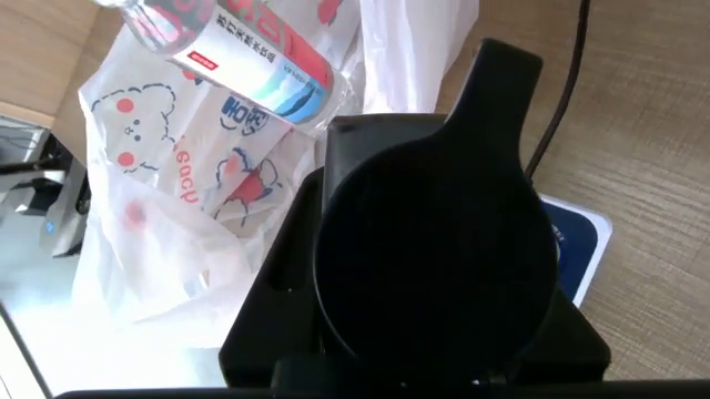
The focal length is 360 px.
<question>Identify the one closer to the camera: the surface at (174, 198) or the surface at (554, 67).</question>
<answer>surface at (554, 67)</answer>
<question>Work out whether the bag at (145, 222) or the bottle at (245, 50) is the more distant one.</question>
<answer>bag</answer>
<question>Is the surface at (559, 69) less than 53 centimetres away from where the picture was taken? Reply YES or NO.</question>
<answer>YES</answer>
